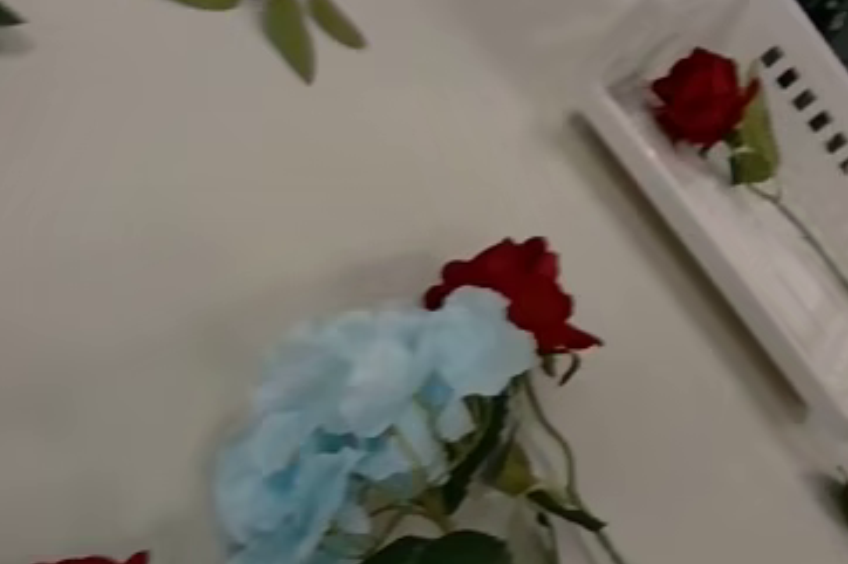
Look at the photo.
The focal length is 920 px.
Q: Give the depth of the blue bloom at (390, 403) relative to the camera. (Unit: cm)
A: 35.8 centimetres or so.
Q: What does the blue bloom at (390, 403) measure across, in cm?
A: Just about 8.0 centimetres.
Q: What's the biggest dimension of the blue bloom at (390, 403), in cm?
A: around 15.2 centimetres
